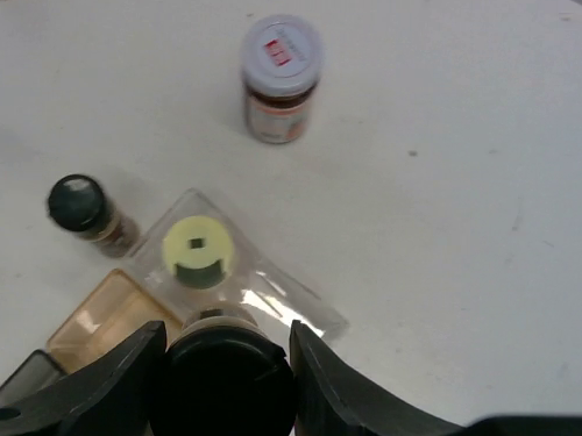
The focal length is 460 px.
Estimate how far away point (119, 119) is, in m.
0.428
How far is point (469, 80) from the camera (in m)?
0.426
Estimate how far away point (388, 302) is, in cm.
39.9
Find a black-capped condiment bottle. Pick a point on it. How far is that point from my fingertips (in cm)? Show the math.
Where the fingertips would meet: at (227, 331), depth: about 14.9 cm
Black-capped condiment bottle: at (79, 206), depth: about 30.8 cm
Forward = object depth - fingertip depth = 30.8 - 14.9 = 15.9 cm
Right of the fingertips: about -10.7 cm
Down from the fingertips: about -6.7 cm
Straight-line distance = sqrt(forward^2 + right^2 + down^2) = sqrt(15.9^2 + (-10.7)^2 + (-6.7)^2) = 20.3 cm
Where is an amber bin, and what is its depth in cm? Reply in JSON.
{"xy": [119, 307], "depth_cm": 40.2}
